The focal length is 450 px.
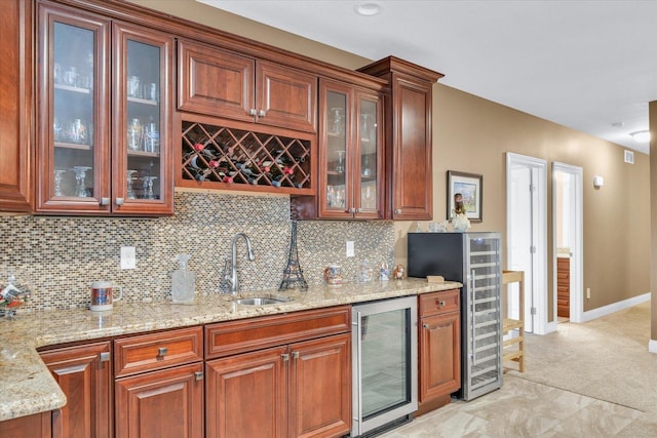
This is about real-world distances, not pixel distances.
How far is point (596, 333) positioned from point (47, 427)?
19.5ft

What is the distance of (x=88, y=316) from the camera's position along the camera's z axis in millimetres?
2082

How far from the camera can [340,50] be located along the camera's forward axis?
3498 mm

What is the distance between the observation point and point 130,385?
6.21 feet

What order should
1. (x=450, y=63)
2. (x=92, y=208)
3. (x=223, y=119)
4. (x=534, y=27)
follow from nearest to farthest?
(x=92, y=208) → (x=223, y=119) → (x=534, y=27) → (x=450, y=63)

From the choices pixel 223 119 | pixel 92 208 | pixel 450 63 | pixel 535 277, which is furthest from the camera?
pixel 535 277

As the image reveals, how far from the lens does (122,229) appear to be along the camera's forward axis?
246cm

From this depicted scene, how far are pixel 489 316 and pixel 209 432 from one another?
2384mm

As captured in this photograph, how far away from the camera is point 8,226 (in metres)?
2.14

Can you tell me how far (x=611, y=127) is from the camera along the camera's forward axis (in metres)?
5.89

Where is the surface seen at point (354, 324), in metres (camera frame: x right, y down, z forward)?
(0.16, 0.63, 2.69)

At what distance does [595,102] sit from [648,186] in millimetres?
4065

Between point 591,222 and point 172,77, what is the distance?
20.0 feet

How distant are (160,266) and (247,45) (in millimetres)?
1349

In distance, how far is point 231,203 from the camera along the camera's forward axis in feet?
9.38

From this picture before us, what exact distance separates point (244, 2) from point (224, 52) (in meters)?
0.48

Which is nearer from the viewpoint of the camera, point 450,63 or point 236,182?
point 236,182

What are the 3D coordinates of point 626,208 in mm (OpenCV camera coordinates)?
(4766, -164, 7234)

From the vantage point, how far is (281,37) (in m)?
3.14

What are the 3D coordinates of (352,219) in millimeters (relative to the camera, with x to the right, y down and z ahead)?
(166, 0, 3113)

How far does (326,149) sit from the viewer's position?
2979 mm

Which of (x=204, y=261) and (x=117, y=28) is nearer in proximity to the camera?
(x=117, y=28)

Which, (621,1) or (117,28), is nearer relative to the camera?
(117,28)
